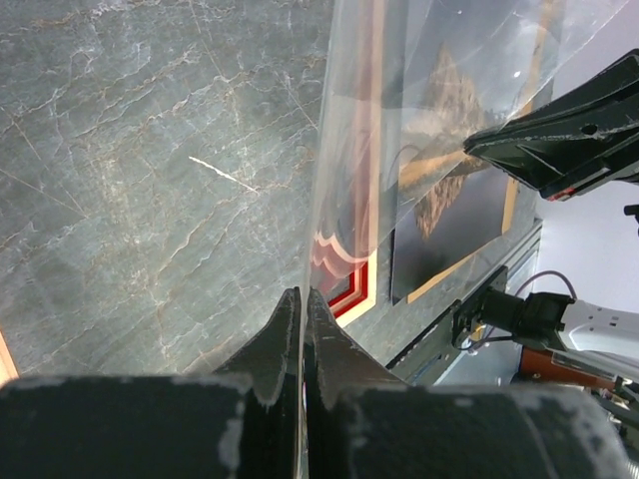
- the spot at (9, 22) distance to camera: 19.7 cm
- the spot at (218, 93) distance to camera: 28.8 cm
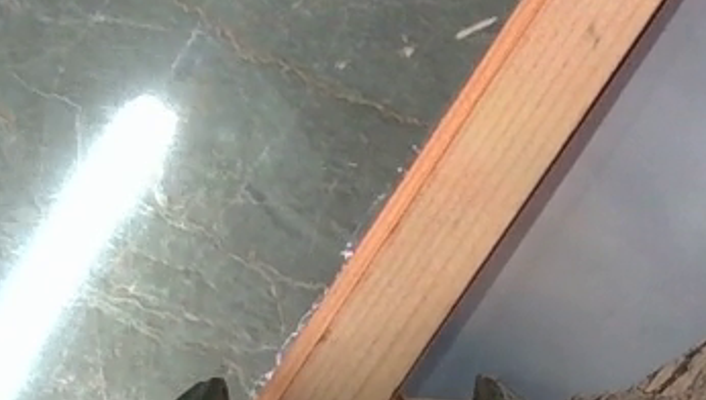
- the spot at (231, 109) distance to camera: 17.2 cm
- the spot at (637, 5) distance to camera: 14.3 cm
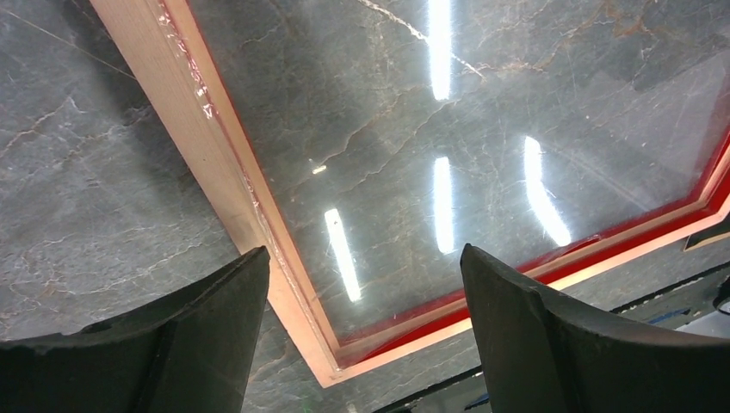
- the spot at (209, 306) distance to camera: 9.2 cm
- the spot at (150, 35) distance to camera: 10.6 cm
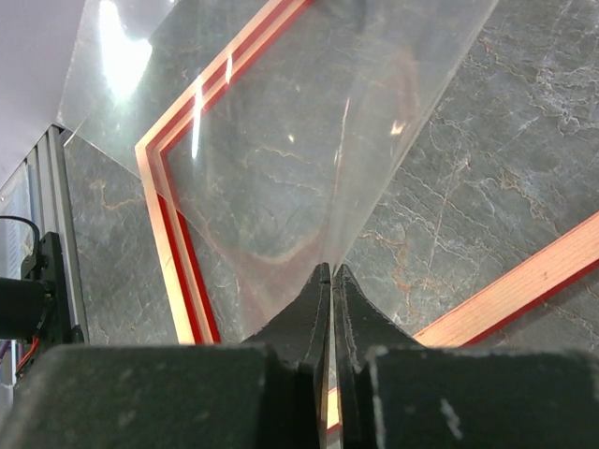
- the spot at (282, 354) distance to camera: 7.0 cm
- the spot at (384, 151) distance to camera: 27.3 cm
